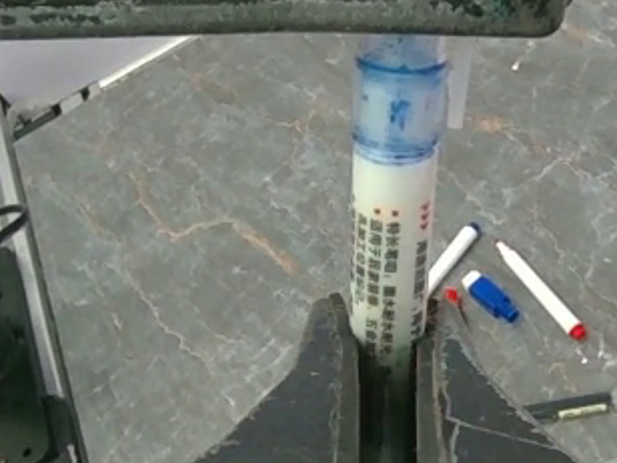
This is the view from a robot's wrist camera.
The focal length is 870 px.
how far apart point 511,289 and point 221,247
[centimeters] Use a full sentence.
The actual distance between point 511,289 and point 221,247 is close to 21.3 centimeters.
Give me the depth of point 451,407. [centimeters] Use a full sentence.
From where the picture was taken, point 451,407 is about 9.6 centimeters away.
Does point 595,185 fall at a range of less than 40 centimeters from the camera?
no
